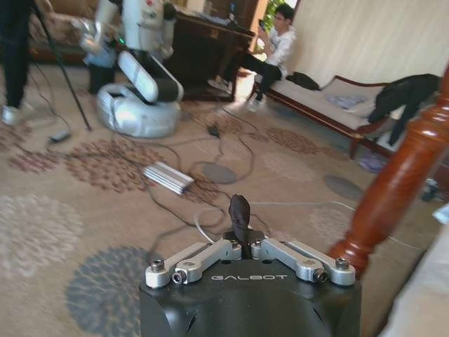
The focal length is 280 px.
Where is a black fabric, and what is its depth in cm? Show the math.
Pixel: (299, 78)
Endpoints: (291, 74), (320, 88)
Span in pixels = sqrt((320 - 291)**2 + (88 - 74)**2) = 32 px
Real span ~ 44.6 cm
Depth = focal length * real span / span in pixels = 280 * 44.6 / 32 = 390.2 cm
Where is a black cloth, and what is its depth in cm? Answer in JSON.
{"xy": [410, 90], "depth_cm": 238.8}
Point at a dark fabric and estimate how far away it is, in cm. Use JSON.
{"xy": [16, 55], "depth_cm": 144.6}
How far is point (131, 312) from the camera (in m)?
0.903
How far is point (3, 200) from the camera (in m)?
1.148
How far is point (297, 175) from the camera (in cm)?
217.9
